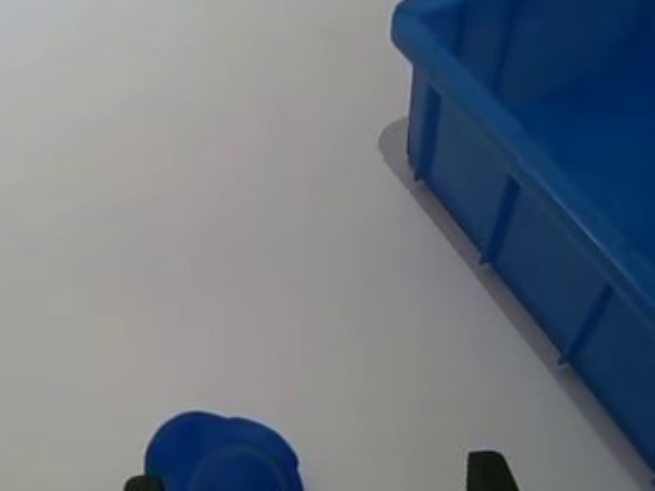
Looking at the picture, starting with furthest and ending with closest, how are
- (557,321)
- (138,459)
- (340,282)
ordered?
(340,282) > (557,321) > (138,459)

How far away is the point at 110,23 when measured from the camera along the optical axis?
34.0 centimetres

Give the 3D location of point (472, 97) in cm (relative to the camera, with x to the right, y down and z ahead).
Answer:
(4.5, -4.6, 23.4)

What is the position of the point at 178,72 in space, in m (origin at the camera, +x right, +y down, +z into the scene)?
(-0.066, -0.076, 0.325)

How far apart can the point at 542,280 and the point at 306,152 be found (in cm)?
11.0

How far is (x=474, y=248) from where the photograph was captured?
288mm

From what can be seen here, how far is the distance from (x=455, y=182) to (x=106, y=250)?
0.13m

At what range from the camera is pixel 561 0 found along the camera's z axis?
28.8 centimetres

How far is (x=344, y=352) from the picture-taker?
26.0 cm

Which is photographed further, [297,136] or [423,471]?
[297,136]

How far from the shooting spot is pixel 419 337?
0.27m

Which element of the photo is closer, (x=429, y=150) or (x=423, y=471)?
(x=423, y=471)

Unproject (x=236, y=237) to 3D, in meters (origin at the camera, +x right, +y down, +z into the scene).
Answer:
(-0.035, -0.003, 0.282)

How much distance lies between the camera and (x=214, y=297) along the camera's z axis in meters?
0.27

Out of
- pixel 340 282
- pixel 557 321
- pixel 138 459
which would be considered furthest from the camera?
pixel 340 282

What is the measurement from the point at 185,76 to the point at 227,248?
0.09 m

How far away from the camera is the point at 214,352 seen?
254 millimetres

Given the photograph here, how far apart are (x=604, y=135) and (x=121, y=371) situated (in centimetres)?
21.3

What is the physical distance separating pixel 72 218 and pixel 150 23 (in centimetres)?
11.2

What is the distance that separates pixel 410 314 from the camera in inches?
10.67

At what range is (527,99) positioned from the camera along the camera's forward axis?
0.32 m

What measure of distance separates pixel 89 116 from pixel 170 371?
12.3 cm

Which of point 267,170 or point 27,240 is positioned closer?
point 27,240
